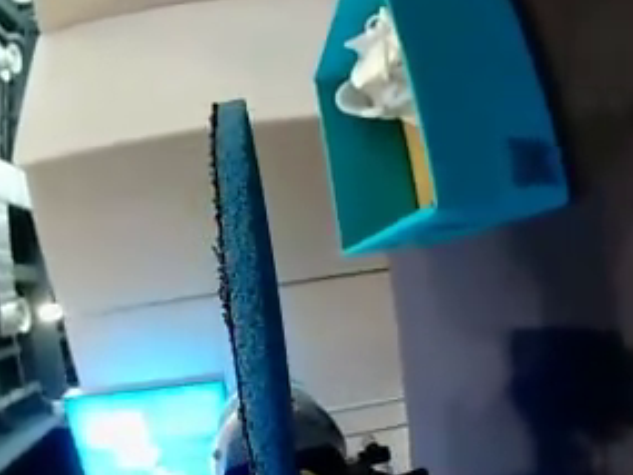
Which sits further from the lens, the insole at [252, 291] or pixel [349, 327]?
Pixel [349, 327]
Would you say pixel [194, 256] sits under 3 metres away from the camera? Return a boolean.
True
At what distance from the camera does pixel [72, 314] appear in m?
1.81 metres
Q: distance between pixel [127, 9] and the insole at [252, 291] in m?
2.21 metres
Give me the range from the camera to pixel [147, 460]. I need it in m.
1.56 metres
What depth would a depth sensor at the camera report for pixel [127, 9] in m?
1.83 metres
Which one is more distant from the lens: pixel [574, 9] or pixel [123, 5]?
Pixel [123, 5]
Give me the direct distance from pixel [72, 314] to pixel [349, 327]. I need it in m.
1.23 metres
